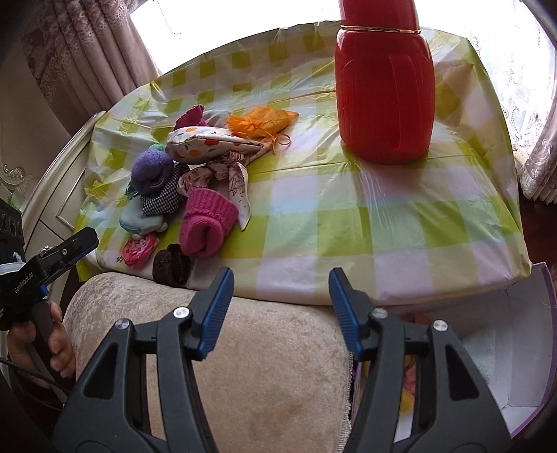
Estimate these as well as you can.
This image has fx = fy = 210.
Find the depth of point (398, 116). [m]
roughly 0.158 m
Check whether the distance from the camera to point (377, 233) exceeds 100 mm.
yep
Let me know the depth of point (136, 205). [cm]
roughly 28.6 cm
